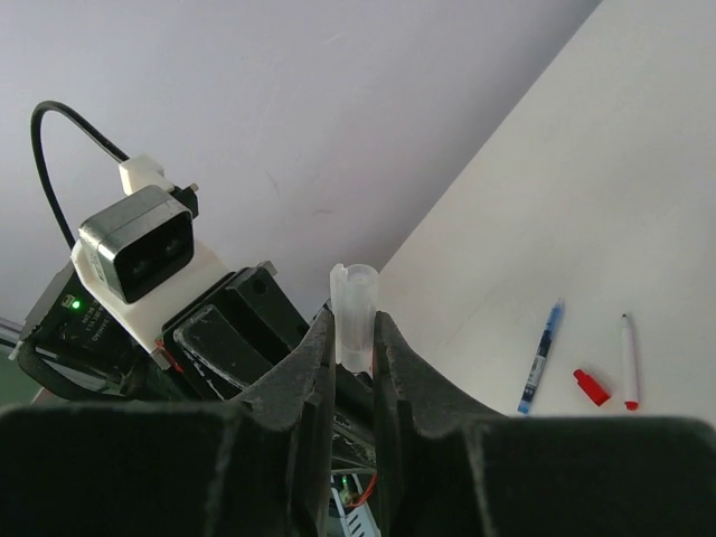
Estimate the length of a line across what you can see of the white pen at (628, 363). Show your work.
True size ≈ 8.5 cm
Opposite edges: (624, 314), (632, 409)
Size in the image = √((632 - 624)² + (409 - 314)²) = 95 px
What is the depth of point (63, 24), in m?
0.52
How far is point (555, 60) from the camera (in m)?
0.68
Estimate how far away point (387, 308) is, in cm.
66.4
